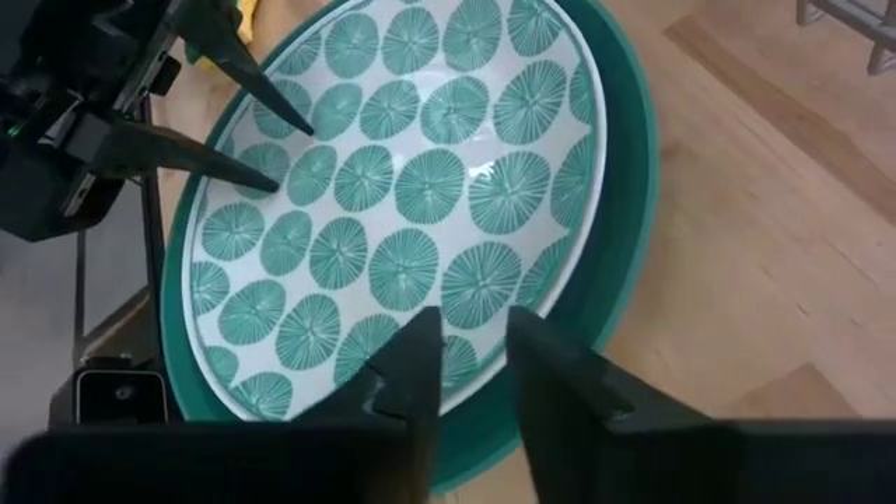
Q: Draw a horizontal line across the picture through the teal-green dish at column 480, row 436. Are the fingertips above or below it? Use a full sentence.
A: In the picture, the fingertips are above the teal-green dish at column 480, row 436.
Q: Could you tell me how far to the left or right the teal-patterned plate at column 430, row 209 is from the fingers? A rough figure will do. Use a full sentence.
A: The left/right displacement of the teal-patterned plate relative to the tool tip is 19 mm to the left.
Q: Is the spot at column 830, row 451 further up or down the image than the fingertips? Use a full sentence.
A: The spot at column 830, row 451 is further down in the image.
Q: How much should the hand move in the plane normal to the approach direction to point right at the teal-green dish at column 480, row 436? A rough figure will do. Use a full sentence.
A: For the TCP to aim directly at the teal-green dish at column 480, row 436, the required in-plane correction is 1 mm to the left and 48 mm down.
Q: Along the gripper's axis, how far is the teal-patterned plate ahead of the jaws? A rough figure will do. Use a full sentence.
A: The along-axis distance from the fingertips to the teal-patterned plate works out to 101 mm.
